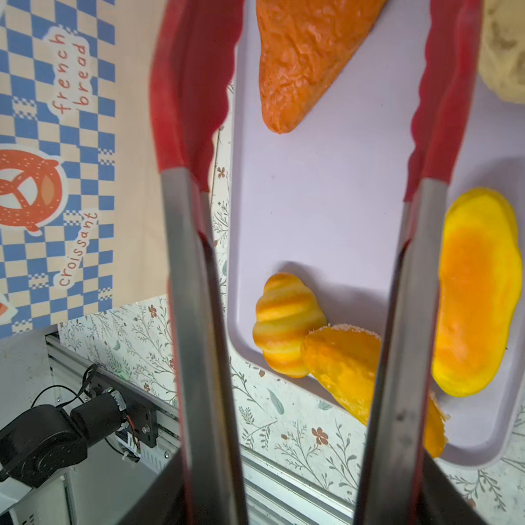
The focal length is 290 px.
Q1. tcp to the orange triangle loaf at x=312, y=33 along the approach axis, how far
A1. The orange triangle loaf at x=312, y=33: 7.2 in.

Q2. What two moves in the plane at right angles to the fingers would put the TCP in line with the orange triangle loaf at x=312, y=33?
A2. Correction is 0.4 in right and 4.9 in up.

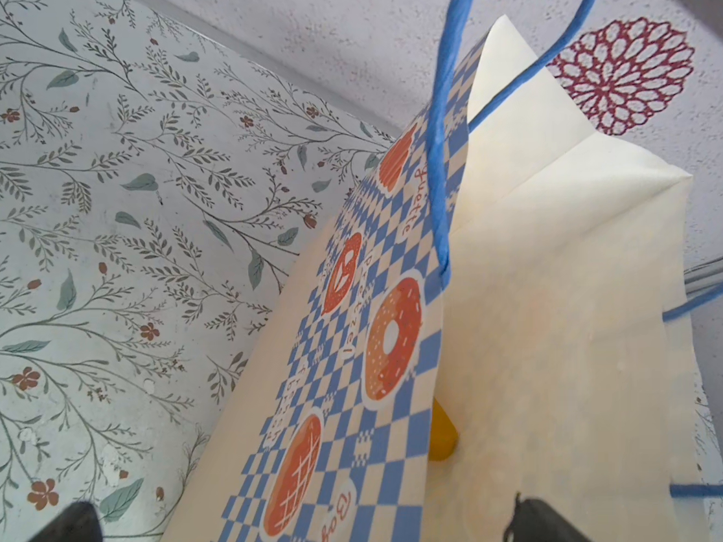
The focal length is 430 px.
Q3. tcp to the paper bag at x=317, y=517 along the approach axis, how far
A3. The paper bag at x=317, y=517: 1.5 in.

